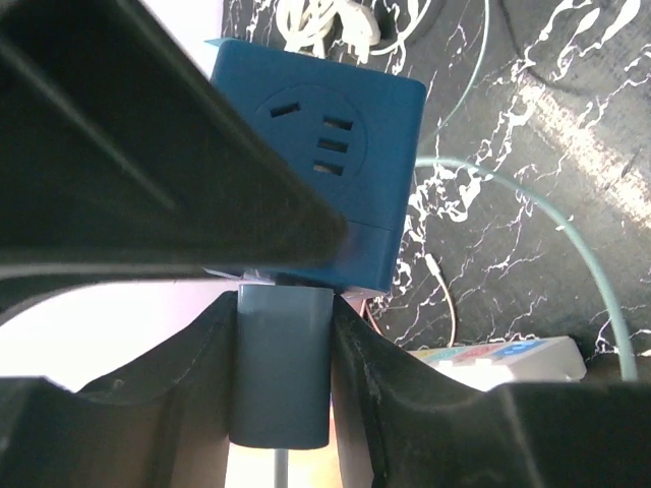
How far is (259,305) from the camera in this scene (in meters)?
0.11

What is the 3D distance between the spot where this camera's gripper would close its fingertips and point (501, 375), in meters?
0.22

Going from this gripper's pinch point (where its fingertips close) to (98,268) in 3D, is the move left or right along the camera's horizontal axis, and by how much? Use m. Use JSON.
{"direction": "left", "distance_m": 0.030}

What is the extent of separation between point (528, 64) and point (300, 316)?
27.9cm

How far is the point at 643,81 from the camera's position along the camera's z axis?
0.26 meters

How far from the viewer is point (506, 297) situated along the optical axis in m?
0.38

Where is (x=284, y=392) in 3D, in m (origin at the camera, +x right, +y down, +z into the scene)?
(-0.011, 0.037, 0.110)

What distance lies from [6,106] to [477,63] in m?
0.33

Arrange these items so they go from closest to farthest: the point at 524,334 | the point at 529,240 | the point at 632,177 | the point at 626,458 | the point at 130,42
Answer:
1. the point at 626,458
2. the point at 130,42
3. the point at 632,177
4. the point at 529,240
5. the point at 524,334

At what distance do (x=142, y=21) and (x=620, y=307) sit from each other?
0.33m

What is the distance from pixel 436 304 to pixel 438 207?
0.11 meters

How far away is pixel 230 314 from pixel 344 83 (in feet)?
0.23

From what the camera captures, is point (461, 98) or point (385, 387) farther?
point (461, 98)

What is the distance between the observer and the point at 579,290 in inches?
12.80

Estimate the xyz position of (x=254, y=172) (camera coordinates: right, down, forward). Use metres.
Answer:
(-0.016, -0.016, 0.097)

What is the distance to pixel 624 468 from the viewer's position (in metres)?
0.03

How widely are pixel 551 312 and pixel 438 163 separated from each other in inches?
6.07

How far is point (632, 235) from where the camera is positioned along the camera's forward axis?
285 millimetres

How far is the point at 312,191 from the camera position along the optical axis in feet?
0.33

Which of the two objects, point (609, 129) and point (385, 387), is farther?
point (609, 129)

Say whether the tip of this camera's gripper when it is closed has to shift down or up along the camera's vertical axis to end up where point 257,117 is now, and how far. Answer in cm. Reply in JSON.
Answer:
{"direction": "up", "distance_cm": 5.2}

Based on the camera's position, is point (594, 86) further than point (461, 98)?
No

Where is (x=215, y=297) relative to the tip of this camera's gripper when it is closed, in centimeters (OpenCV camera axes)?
(-20.1, 8.5, 69.5)

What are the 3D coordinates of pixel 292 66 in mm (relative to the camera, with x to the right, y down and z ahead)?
(-9, -47, 116)

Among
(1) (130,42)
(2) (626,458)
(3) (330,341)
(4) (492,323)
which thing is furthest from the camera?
(4) (492,323)

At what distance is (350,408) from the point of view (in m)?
0.09

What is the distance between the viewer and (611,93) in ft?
0.89
